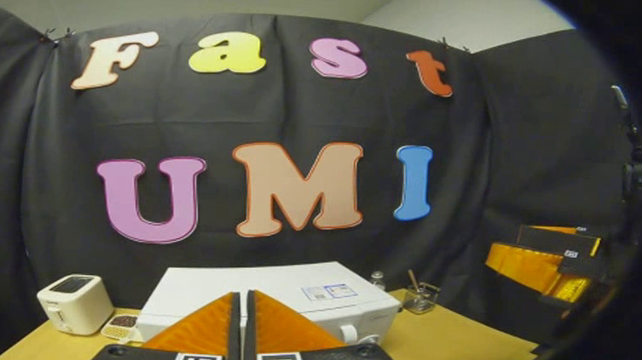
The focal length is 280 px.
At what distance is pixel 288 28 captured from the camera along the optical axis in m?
0.613

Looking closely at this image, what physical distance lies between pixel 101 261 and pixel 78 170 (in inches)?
10.65

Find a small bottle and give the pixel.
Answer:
(377, 279)

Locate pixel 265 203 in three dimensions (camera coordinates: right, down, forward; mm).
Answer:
(-121, 60, 590)

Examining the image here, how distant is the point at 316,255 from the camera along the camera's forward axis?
2.116 ft

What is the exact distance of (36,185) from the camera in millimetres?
406

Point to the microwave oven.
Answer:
[285, 294]

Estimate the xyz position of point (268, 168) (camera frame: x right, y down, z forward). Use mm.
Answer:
(-115, -30, 589)

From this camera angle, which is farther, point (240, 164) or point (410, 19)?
point (410, 19)

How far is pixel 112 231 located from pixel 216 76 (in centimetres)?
49.2

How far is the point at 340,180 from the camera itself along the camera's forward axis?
0.645 metres

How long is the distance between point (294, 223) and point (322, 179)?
132mm

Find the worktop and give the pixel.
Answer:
(464,345)

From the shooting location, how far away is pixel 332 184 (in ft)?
2.097

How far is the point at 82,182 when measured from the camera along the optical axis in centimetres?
45.8

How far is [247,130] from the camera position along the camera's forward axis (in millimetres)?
581

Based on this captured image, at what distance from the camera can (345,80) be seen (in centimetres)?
65.4

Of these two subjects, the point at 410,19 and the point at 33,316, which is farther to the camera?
the point at 410,19

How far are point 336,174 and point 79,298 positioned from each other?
646mm
